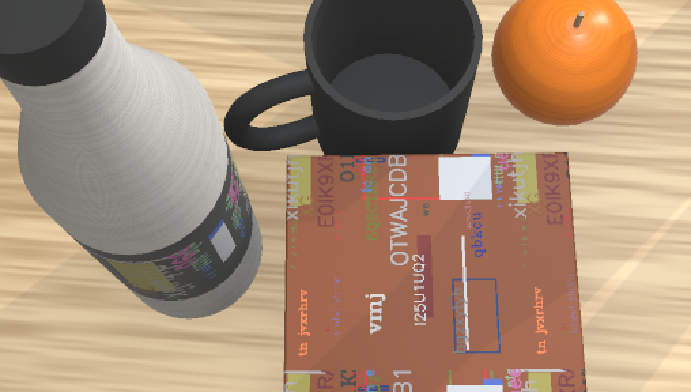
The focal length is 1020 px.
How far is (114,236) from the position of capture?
11.70 inches

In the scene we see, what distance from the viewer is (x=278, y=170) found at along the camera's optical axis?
447 millimetres

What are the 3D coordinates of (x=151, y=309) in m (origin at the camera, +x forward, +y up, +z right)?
(0.431, -0.048, -0.081)

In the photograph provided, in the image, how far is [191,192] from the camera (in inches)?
11.73

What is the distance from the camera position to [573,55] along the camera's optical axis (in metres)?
0.402

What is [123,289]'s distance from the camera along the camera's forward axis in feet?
1.422

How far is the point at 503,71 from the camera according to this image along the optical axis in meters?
0.420

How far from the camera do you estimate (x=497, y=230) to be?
0.376 m

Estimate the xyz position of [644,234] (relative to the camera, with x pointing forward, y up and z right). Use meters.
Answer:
(0.436, -0.016, 0.127)

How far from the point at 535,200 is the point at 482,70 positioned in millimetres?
100

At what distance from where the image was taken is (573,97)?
1.339ft

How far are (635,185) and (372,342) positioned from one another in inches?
5.91

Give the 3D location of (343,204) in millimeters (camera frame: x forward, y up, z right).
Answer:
(380, -3, -1)

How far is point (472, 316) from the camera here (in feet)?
1.203
